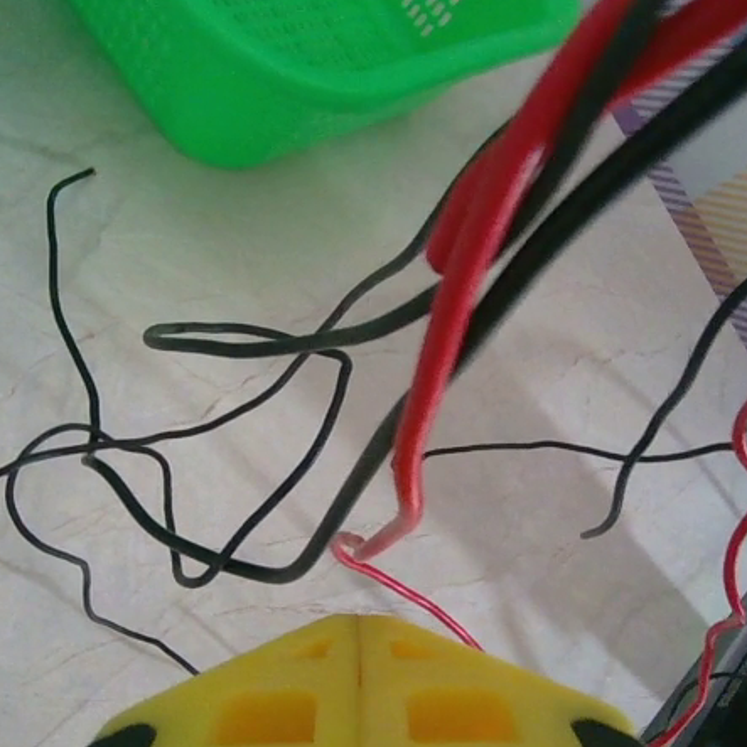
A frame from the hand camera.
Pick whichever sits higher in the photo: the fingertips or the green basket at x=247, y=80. In the photo, the green basket at x=247, y=80 appears higher than the fingertips.
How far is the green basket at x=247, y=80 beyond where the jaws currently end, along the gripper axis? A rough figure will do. 181 mm ahead.
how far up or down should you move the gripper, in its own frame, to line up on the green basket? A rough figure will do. You need 73 mm up.
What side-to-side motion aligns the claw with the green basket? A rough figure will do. Should be 37 mm to the left.
